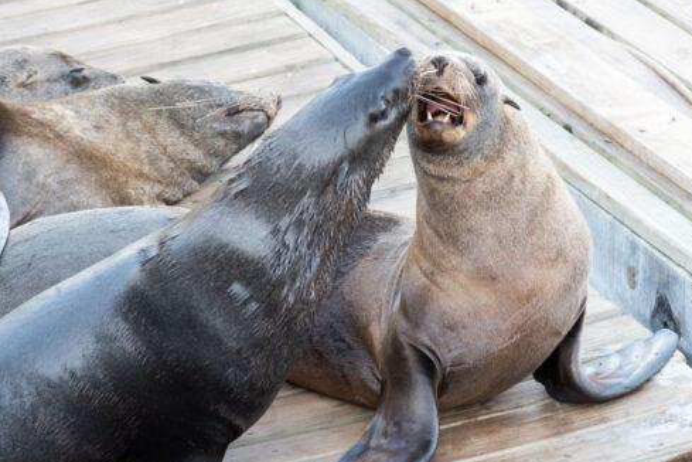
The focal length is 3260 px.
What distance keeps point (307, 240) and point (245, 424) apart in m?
0.41

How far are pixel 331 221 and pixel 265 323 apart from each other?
0.84 feet

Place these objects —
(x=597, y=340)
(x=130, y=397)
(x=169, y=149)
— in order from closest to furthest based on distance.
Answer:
(x=130, y=397)
(x=597, y=340)
(x=169, y=149)

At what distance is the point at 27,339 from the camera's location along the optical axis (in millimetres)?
6459

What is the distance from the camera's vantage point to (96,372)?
21.0 feet

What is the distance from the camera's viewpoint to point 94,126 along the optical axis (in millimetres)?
9125

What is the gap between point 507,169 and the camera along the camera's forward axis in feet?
23.0

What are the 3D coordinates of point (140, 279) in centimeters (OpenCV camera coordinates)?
(-41, 10, 657)

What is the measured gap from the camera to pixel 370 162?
6663 millimetres

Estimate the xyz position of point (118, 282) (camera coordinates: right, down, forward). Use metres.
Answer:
(-0.46, 0.10, 6.58)

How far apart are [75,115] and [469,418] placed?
7.44ft

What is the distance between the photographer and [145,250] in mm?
6703

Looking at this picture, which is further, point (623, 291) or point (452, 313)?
point (623, 291)

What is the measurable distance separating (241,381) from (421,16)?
4778mm

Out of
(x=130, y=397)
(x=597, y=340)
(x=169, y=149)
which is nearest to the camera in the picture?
(x=130, y=397)

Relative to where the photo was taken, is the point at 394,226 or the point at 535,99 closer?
the point at 394,226

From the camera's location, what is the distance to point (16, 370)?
639 centimetres

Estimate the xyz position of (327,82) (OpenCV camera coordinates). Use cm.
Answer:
(-6, -46, 1014)

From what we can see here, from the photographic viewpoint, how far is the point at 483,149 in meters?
6.93

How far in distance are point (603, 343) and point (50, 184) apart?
5.16 feet

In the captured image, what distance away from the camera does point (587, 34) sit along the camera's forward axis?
10671 millimetres

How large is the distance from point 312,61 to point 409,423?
12.3 ft

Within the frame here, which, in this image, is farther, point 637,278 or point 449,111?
point 637,278
